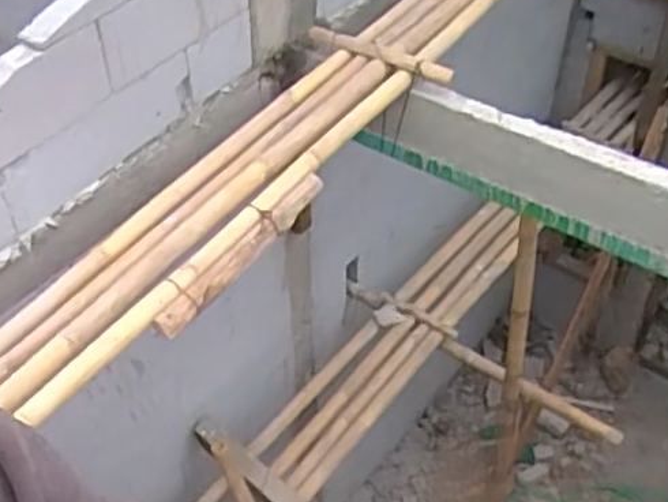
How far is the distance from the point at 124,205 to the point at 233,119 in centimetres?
42.9

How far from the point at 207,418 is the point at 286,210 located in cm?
110.5

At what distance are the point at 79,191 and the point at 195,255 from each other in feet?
1.304

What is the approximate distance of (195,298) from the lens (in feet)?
6.016

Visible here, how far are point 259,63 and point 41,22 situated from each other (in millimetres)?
841

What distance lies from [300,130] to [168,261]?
1.729 ft

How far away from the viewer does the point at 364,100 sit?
93.41 inches

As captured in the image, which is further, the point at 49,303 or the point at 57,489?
the point at 49,303

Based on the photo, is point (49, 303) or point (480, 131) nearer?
point (49, 303)

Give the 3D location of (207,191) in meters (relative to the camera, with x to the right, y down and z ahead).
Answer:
(-0.313, -0.146, 2.048)

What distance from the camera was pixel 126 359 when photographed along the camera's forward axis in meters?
2.570

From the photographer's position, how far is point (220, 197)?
81.17 inches

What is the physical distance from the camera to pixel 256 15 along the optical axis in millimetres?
2419

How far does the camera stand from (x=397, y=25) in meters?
2.732

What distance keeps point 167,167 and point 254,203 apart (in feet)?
1.487

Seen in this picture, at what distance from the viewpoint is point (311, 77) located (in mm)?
2463

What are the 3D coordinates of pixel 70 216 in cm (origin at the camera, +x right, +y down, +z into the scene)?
(-67.3, -9.0, 209.7)

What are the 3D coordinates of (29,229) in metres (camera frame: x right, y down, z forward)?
(-0.747, -0.053, 2.007)

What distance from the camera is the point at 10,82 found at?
1.787 m

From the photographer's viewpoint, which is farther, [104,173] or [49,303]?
[104,173]

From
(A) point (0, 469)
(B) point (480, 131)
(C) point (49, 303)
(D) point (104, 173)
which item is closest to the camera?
(A) point (0, 469)

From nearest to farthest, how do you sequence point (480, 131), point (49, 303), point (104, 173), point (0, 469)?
point (0, 469) → point (49, 303) → point (104, 173) → point (480, 131)

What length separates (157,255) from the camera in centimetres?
196.0
